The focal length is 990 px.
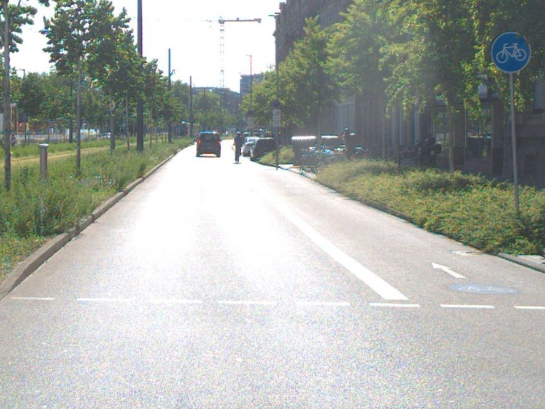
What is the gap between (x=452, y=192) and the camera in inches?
788

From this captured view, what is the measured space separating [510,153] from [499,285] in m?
24.3

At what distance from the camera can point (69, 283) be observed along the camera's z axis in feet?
33.9

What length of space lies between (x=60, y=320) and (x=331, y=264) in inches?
191

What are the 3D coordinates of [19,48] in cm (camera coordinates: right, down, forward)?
(-425, -249, 1637)

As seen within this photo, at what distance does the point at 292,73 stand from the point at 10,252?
45837 millimetres

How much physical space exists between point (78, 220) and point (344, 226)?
5016mm

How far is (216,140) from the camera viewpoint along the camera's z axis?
244 feet

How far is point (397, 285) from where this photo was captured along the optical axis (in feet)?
35.7

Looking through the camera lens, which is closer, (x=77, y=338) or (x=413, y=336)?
(x=77, y=338)

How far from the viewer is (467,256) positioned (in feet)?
46.2

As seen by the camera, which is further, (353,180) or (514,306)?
(353,180)

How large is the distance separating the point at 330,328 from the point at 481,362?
4.61 ft

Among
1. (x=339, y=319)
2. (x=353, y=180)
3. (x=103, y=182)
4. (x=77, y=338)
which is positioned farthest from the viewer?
(x=353, y=180)

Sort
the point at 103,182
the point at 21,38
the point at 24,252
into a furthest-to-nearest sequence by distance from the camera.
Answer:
the point at 103,182 > the point at 21,38 > the point at 24,252

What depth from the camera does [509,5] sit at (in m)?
15.7

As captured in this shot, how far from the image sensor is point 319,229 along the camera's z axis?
17435 mm

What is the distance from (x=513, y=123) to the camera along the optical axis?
3453 centimetres

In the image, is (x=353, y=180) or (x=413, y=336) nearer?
(x=413, y=336)

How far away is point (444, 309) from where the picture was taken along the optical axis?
367 inches

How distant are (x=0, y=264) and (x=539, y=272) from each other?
6472 millimetres

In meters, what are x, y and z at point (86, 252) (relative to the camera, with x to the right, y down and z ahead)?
(-2.45, 0.60, 13.05)

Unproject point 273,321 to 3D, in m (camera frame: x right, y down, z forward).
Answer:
(0.00, 0.94, 8.48)
